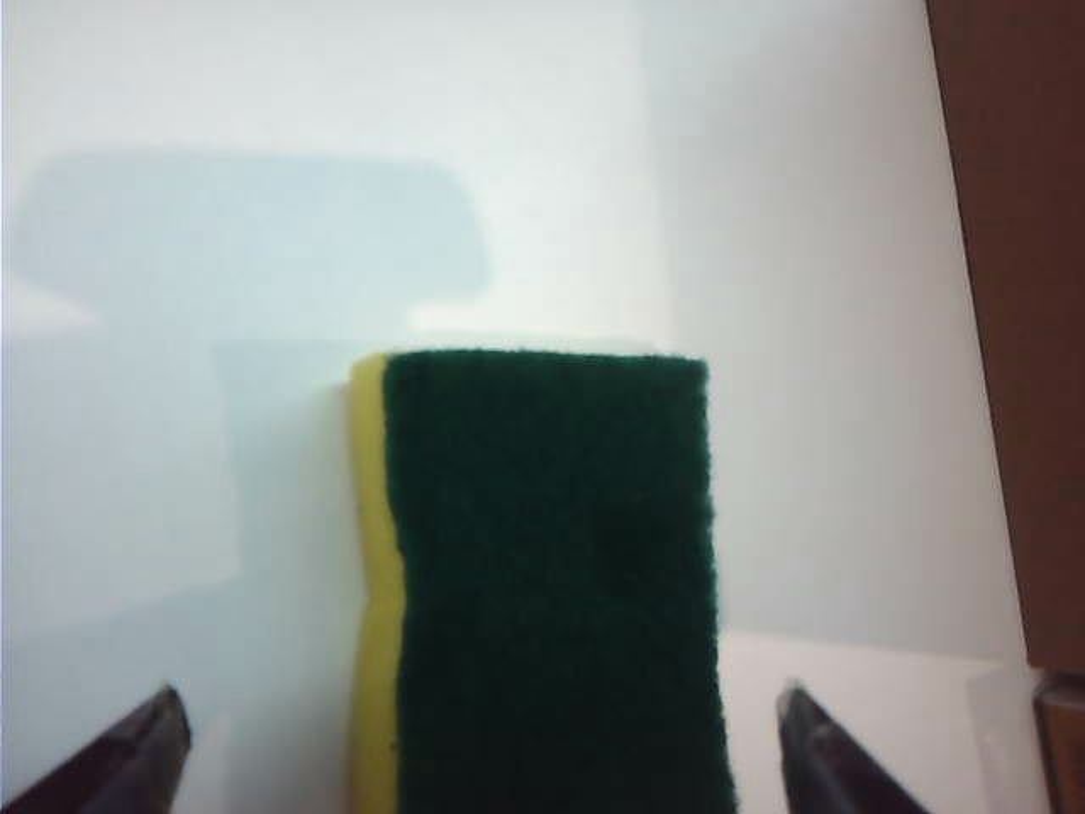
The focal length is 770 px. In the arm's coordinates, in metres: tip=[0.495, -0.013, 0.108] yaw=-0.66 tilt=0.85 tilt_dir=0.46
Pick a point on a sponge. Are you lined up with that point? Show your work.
Sponge: pixel (536, 653)
Going straight down, the gripper lands at: (397, 682)
Gap right in the image: about 0.026 m
Gap up in the image: about 0.005 m
Image right, in the arm's axes = (cos(yaw), sin(yaw)) = (cos(-0.66), sin(-0.66)) = (0.790, -0.613)
Image up, in the arm's axes = (-sin(yaw), cos(yaw)) = (0.613, 0.790)
Move = gap right * image right + gap up * image up = 0.026 * (0.790, -0.613) + 0.005 * (0.613, 0.790) = (0.024, -0.012) m
Target = tip + move = (0.495, -0.013) + (0.024, -0.012) = (0.519, -0.025) m
Length of the move = sqrt(0.024^2 + (-0.012)^2) = 0.027 m
Lined up (within 0.02 m)? 0.027 >= 0.02, so no
